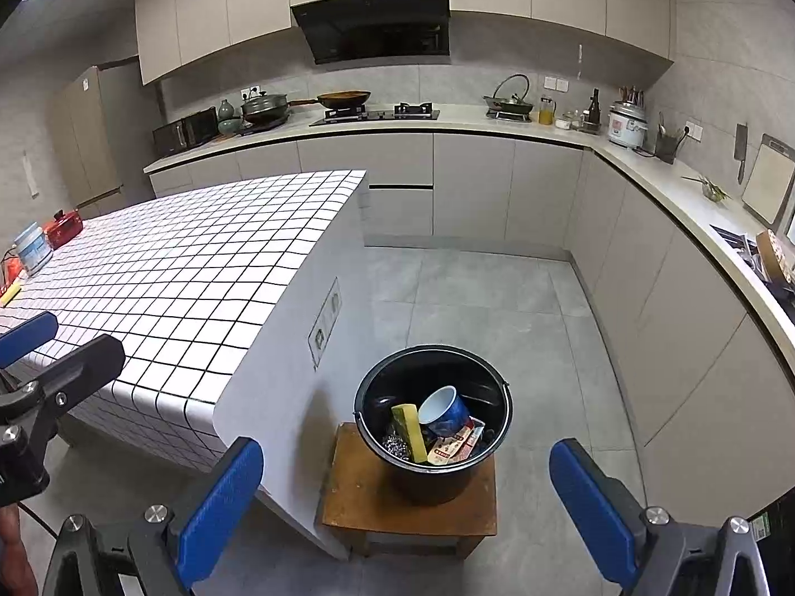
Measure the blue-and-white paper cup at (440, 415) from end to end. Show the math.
Actual size ≈ 7.3 cm
Opposite edges: (429, 427), (460, 397)
Size in the image = √((460 − 429)² + (427 − 397)²) = 43 px
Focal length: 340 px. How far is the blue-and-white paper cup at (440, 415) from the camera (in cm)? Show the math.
Depth = focal length × actual size / size in the image = 340 × 7.3 / 43 = 57.7 cm
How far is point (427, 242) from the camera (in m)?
2.102
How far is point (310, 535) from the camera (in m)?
0.643
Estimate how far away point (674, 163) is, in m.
1.337
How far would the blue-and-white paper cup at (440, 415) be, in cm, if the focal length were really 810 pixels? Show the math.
Depth = focal length × actual size / size in the image = 810 × 7.3 / 43 = 137.5 cm
